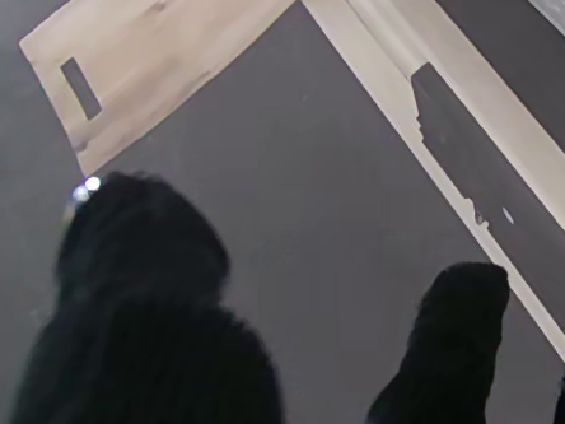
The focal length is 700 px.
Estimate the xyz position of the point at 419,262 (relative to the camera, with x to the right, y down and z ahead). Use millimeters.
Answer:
(112, 41, 557)

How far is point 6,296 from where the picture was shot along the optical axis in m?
0.686

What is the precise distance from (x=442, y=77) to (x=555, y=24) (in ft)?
0.345

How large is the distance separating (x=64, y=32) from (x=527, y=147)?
510mm

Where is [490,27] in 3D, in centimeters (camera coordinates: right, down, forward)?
(17.9, -16.0, 57.9)

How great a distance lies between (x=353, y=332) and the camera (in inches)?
22.30

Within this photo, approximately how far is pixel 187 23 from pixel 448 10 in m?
0.276

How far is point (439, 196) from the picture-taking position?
56.4 cm

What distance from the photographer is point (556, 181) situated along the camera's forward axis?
20.07 inches

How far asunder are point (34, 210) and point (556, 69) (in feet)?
1.583

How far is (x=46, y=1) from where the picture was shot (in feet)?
2.653

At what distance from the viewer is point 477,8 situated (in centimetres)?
59.1

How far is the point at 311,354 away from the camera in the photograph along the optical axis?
1.900ft

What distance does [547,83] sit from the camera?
0.535m

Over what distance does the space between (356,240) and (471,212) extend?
0.101 metres

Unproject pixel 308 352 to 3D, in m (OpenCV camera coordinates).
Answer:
(0.024, 0.114, 0.580)

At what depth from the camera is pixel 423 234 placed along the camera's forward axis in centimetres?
56.2
